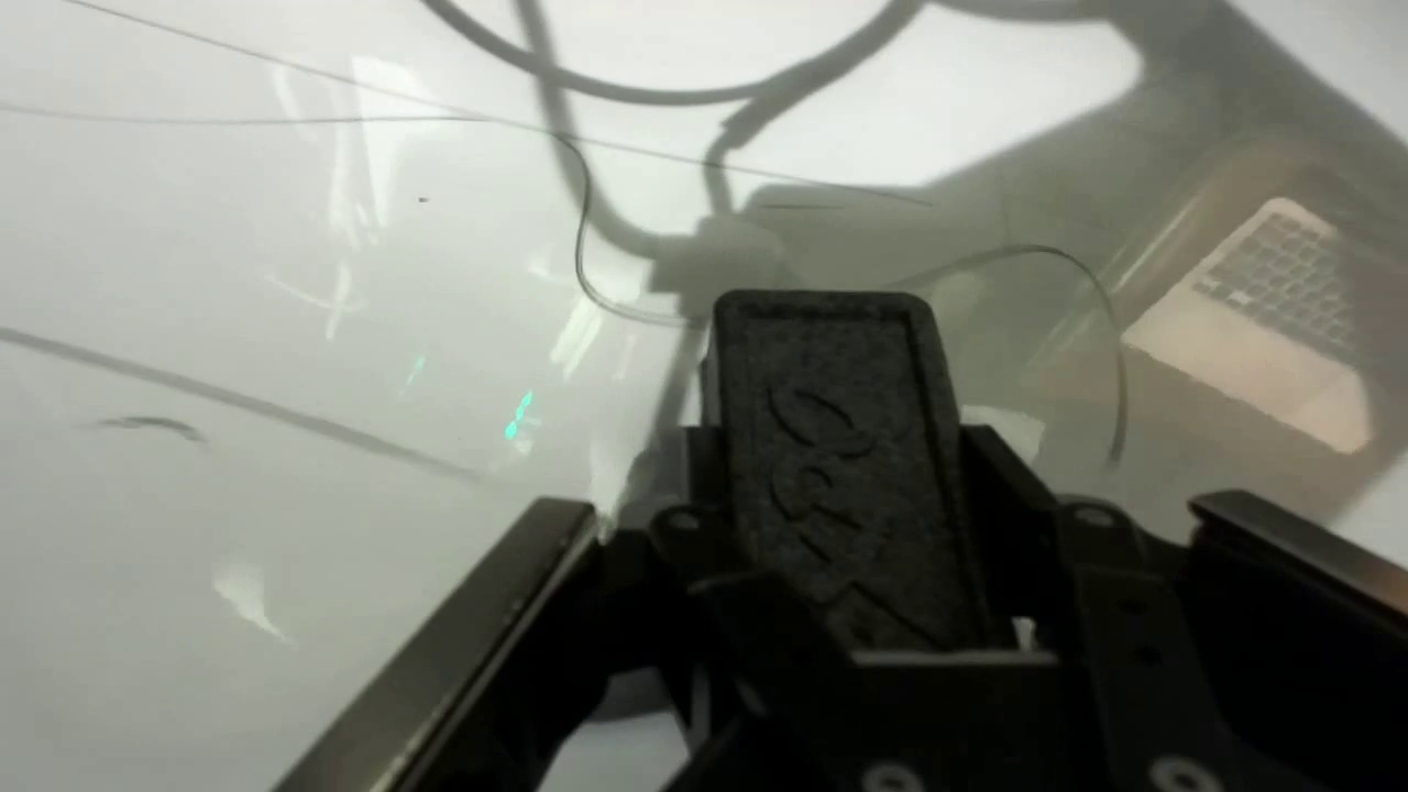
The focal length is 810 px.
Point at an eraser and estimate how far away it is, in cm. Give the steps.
Position in the image: (836, 440)
Edges: (730, 503), (957, 447)
Size in the image = sqrt((957 - 730)^2 + (503 - 447)^2) = 234 px
True size ≈ 4.6 cm
Distance from the camera = focal length * true size / size in the image = 810 * 4.6 / 234 = 15.9 cm
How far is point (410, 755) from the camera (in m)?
0.08
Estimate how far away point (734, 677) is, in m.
0.09
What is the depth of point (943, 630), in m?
0.13
